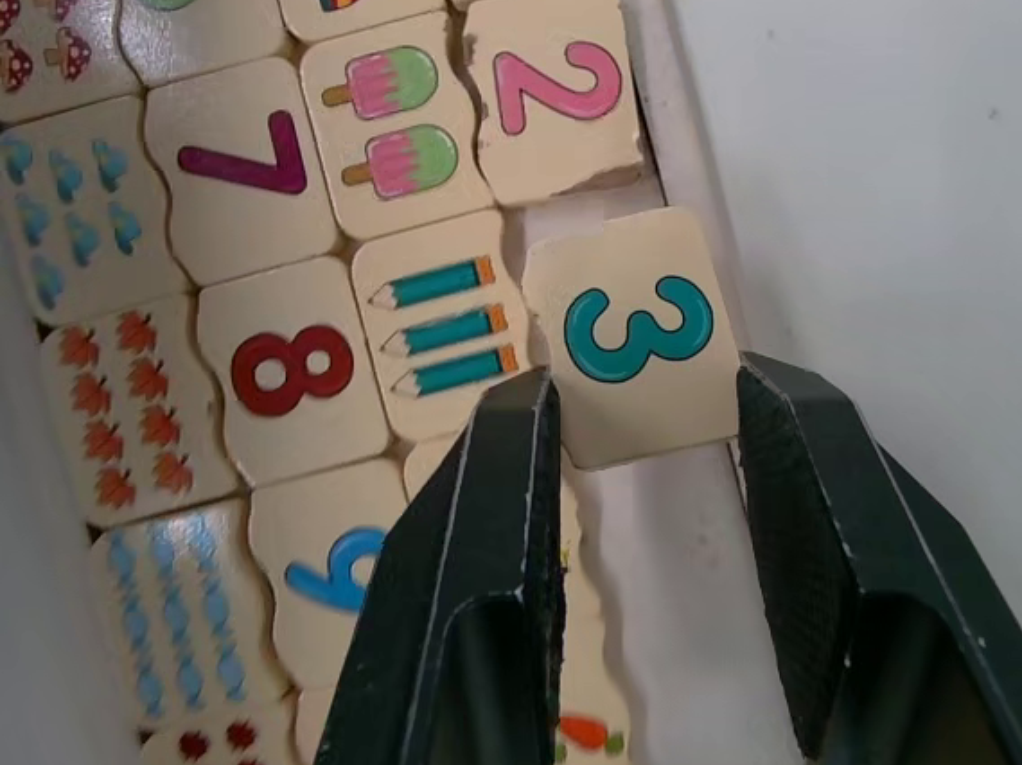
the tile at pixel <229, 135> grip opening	1.0 in
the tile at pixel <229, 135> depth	4.8 in
